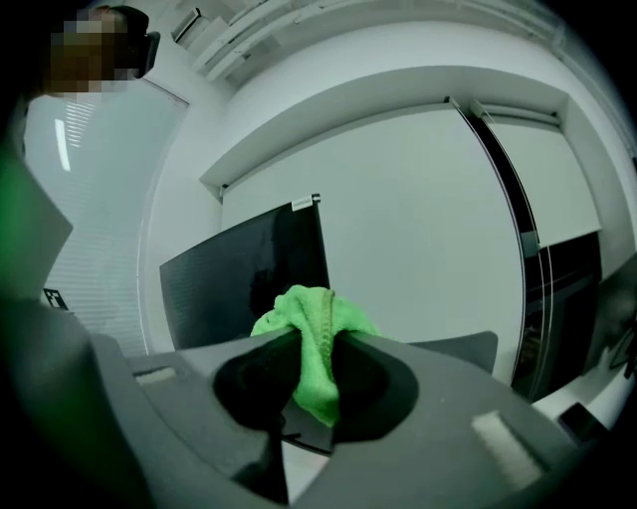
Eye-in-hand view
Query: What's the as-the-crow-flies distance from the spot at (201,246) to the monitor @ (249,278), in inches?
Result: 5.7 inches
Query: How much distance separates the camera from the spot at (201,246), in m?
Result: 0.227 metres
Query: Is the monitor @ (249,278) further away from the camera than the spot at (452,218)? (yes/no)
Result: no
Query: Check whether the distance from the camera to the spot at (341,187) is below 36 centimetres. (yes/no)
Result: no
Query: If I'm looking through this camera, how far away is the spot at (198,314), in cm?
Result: 23.1 centimetres
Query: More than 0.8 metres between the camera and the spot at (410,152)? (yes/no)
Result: no
